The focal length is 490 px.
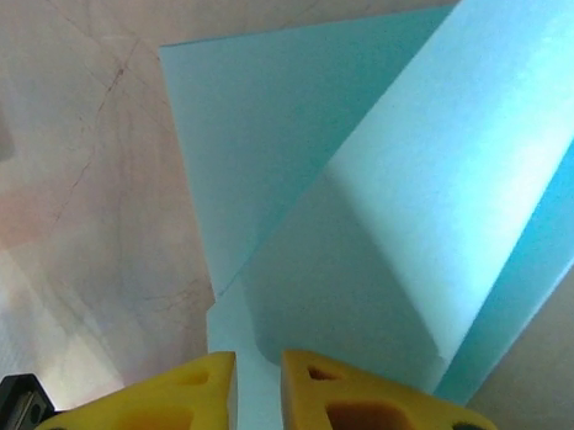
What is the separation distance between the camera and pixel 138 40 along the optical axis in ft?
0.364

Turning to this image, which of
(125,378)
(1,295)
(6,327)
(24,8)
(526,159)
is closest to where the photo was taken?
(526,159)

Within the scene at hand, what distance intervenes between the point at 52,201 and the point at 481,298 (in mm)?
175

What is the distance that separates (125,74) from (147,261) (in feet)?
0.190

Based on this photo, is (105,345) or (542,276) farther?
(105,345)

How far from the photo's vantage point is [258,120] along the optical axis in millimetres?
91

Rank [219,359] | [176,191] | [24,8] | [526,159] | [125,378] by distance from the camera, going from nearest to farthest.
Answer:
[526,159] → [219,359] → [176,191] → [24,8] → [125,378]

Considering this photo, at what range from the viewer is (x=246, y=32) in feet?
0.285

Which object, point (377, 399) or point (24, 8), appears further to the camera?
point (24, 8)

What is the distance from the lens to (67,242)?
0.195 m

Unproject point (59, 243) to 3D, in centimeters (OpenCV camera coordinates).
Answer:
(-9.8, 1.2, 20.2)

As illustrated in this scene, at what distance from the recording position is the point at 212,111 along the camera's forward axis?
9.9cm

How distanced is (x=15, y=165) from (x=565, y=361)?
221mm

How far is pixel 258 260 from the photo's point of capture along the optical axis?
99 mm

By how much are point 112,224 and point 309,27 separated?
0.349 feet

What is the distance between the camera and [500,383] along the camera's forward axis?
0.252 ft

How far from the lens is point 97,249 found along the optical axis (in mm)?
174

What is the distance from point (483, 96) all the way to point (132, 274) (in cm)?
12.9

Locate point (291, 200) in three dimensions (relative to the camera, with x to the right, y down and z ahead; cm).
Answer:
(0.1, -0.3, 9.2)

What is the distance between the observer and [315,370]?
8.3 centimetres

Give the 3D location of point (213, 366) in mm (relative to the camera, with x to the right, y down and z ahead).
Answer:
(-13, 26, 83)

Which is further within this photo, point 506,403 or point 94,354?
point 94,354

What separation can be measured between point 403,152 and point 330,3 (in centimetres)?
2.6
